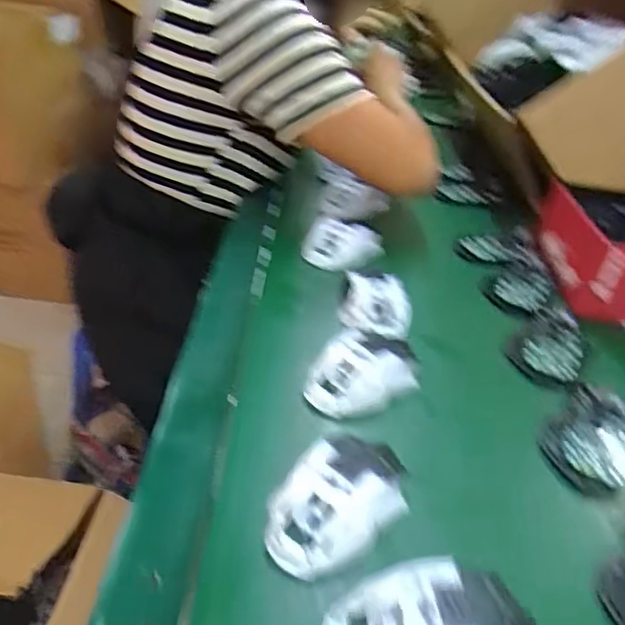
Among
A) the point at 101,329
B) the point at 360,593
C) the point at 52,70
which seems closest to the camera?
the point at 360,593

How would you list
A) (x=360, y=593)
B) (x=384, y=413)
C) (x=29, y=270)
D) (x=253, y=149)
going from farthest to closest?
(x=29, y=270), (x=253, y=149), (x=384, y=413), (x=360, y=593)

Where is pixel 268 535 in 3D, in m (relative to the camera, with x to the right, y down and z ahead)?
(-0.028, 0.140, 0.359)

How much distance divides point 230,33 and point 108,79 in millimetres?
1183

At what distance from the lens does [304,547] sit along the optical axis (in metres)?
0.353

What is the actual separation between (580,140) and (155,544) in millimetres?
786

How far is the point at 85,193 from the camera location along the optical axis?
2.821ft

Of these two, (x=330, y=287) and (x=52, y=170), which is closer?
(x=330, y=287)

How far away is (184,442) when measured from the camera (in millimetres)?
432

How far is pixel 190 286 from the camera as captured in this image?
0.793m

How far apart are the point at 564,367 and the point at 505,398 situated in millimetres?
79

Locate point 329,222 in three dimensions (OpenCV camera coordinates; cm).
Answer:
(2.0, -11.0, 69.7)

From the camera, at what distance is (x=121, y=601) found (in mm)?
325

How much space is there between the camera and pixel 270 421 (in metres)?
0.463

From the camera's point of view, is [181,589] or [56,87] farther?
[56,87]

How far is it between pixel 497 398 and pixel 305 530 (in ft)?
0.766

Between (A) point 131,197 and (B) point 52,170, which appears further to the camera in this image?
(B) point 52,170

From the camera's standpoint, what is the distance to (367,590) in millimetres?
323

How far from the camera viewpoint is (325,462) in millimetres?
378

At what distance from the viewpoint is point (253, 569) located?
0.348 meters

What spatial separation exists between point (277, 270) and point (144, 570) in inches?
15.37

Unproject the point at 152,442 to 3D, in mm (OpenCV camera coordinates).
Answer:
(-121, 98, 430)

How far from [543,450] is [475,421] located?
5.7 cm
